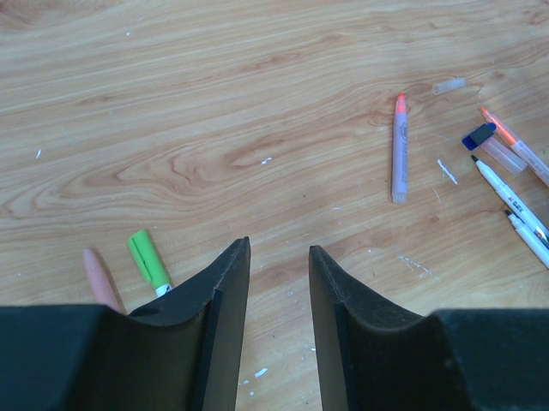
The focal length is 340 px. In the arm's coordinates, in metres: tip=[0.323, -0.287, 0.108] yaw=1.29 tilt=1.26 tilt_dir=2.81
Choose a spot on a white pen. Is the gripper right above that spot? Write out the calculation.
White pen: at (533, 241)
Going straight down, the gripper lands at: (259, 283)
Gap right in the image ~ 0.219 m
Gap up in the image ~ 0.041 m
Image right, in the arm's axes = (cos(yaw), sin(yaw)) = (cos(1.29), sin(1.29)) = (0.277, 0.961)
Image up, in the arm's axes = (-sin(yaw), cos(yaw)) = (-0.961, 0.277)
Move = gap right * image right + gap up * image up = 0.219 * (0.277, 0.961) + 0.041 * (-0.961, 0.277) = (0.021, 0.222) m
Target = tip + move = (0.323, -0.287) + (0.021, 0.222) = (0.344, -0.065) m
Distance to move = sqrt(0.021**2 + 0.222**2) = 0.223 m
Lined up (within 0.02 m)? 0.223 >= 0.02, so no
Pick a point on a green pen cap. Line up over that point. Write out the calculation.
Green pen cap: at (140, 243)
Going straight down, the gripper lands at: (259, 283)
Gap right in the image ~ -0.081 m
Gap up in the image ~ 0.020 m
Image right, in the arm's axes = (cos(yaw), sin(yaw)) = (cos(1.29), sin(1.29)) = (0.277, 0.961)
Image up, in the arm's axes = (-sin(yaw), cos(yaw)) = (-0.961, 0.277)
Move = gap right * image right + gap up * image up = -0.081 * (0.277, 0.961) + 0.020 * (-0.961, 0.277) = (-0.042, -0.072) m
Target = tip + move = (0.323, -0.287) + (-0.042, -0.072) = (0.281, -0.359) m
Distance to move = sqrt((-0.042)**2 + (-0.072)**2) = 0.083 m
Lined up to begin with (within 0.02 m)? 0.083 >= 0.02, so no
